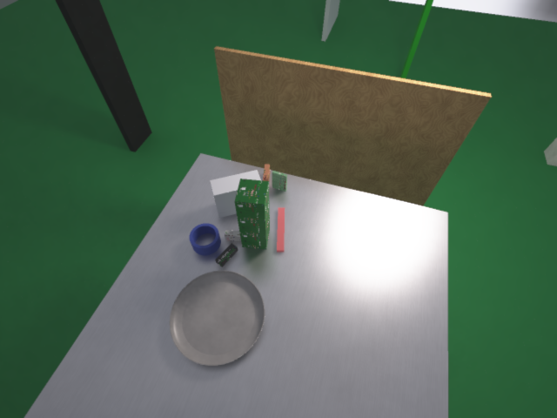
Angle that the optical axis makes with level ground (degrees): 53
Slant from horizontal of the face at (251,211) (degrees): 90
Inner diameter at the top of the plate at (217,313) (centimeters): 26.5
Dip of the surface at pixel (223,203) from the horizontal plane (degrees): 90
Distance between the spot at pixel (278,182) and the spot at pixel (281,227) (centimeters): 18.4
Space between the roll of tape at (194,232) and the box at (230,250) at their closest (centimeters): 2.9
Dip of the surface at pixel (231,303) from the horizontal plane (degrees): 0
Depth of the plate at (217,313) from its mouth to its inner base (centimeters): 2.2
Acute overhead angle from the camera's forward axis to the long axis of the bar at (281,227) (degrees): 1
